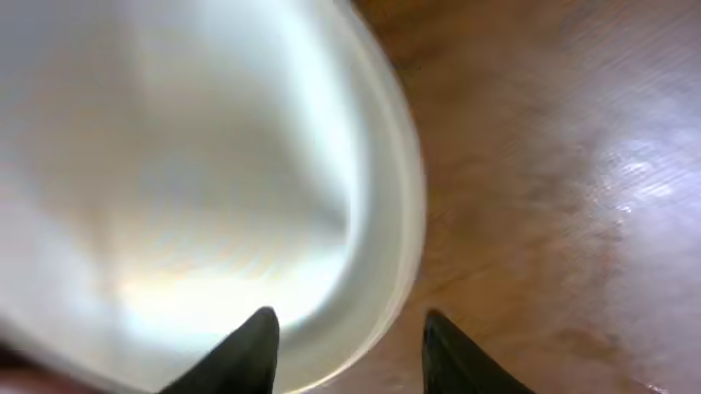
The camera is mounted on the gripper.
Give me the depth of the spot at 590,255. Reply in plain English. That's 4.8 inches.
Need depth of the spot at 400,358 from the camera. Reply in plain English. It's about 6.0 inches away.
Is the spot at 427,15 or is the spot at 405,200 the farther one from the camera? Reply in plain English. That's the spot at 405,200.
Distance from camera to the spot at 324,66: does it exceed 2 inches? yep
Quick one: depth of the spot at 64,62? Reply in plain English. The depth is 4.6 inches.
